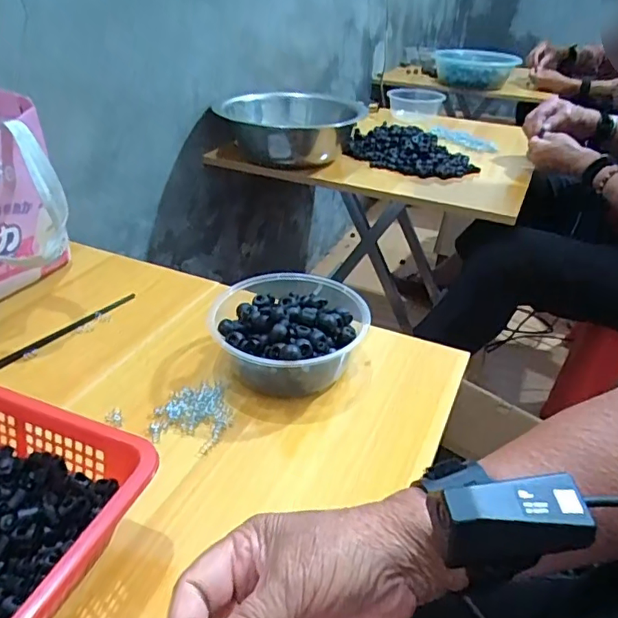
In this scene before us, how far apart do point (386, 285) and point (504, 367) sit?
0.359 m

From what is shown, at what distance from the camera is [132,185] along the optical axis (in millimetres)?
866

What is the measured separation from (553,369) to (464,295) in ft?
1.643

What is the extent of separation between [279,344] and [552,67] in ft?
6.120

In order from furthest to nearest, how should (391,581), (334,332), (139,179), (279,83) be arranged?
1. (279,83)
2. (139,179)
3. (334,332)
4. (391,581)

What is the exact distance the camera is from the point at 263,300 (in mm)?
524

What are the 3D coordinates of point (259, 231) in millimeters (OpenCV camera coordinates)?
(-121, -193, 1315)

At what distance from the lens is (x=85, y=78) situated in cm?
73.5

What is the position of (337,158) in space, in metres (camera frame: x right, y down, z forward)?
(0.053, -0.282, 0.994)

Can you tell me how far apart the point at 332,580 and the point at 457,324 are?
0.797 m

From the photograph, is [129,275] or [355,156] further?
[355,156]

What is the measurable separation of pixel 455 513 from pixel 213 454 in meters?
0.235

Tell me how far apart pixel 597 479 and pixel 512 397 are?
105.4 centimetres

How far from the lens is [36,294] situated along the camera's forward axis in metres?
0.601

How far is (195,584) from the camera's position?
10.29 inches

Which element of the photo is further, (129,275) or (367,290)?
(367,290)

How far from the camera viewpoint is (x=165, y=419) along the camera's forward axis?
0.438 metres

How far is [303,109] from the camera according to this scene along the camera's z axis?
1037 mm

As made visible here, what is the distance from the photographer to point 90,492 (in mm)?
334

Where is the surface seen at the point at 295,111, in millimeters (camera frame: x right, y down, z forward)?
(-26, -387, 1042)

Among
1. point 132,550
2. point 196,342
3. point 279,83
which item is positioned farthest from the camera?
point 279,83

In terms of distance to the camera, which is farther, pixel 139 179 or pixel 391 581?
pixel 139 179

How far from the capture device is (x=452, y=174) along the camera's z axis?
97.5 centimetres
